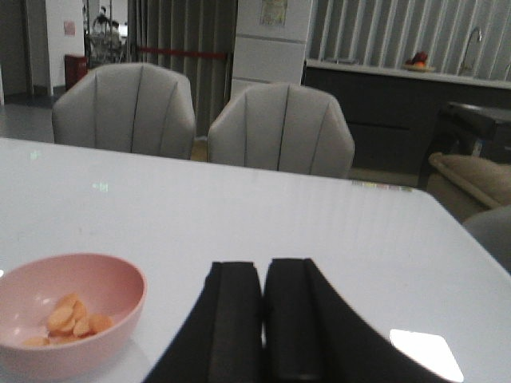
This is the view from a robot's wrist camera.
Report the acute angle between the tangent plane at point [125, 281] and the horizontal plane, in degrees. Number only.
72
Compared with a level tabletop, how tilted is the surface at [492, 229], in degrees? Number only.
53
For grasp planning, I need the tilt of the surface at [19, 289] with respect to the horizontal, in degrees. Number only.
59
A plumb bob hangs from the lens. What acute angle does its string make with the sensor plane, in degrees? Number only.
21
